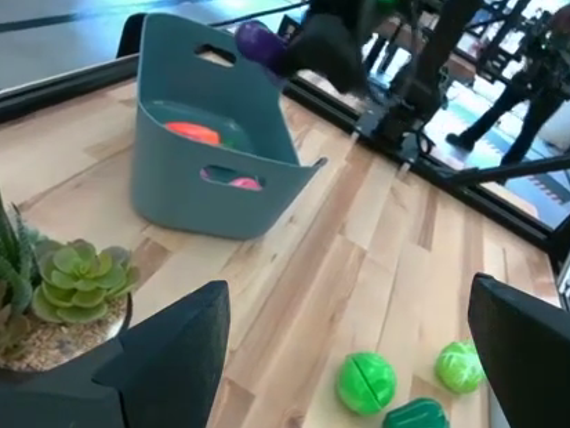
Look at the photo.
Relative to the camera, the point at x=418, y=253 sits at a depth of 61.7 centimeters.
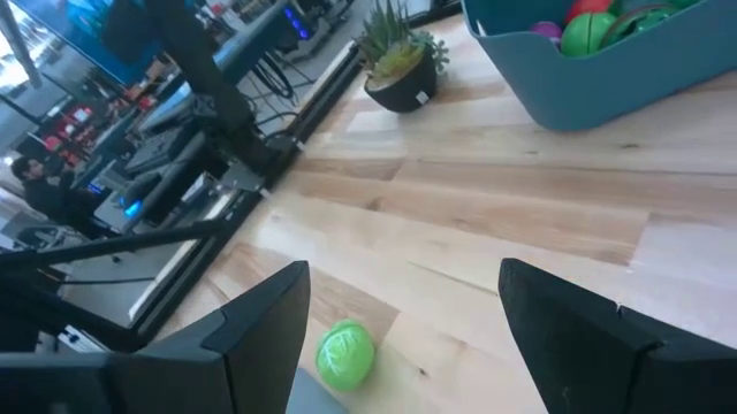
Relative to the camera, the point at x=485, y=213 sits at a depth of 33.2 centimeters.
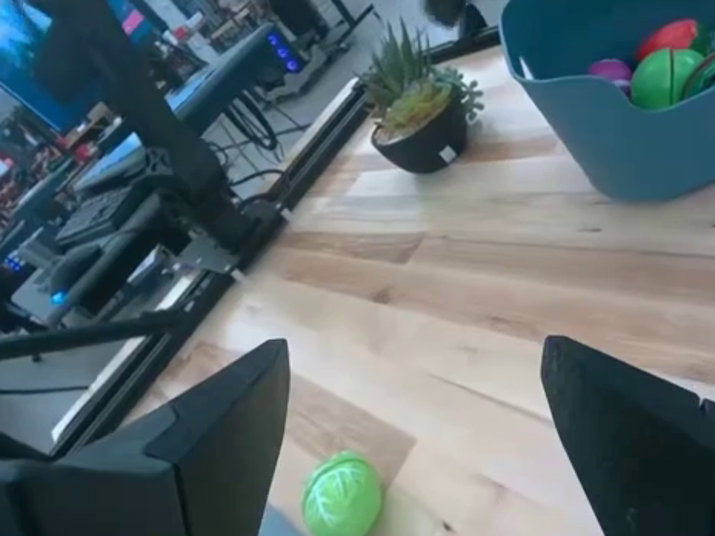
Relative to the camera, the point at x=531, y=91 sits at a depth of 29.1 centimeters.
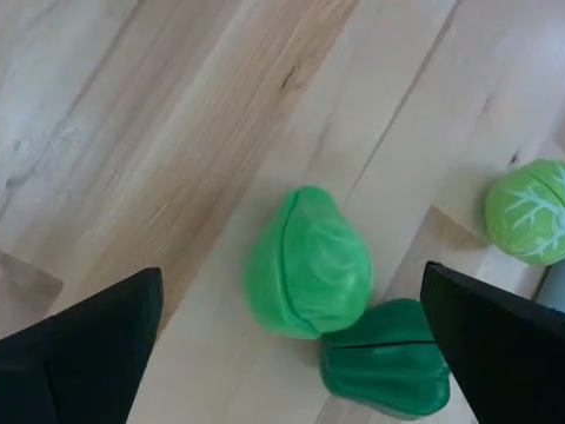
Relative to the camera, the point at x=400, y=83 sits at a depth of 19.4 centimeters.
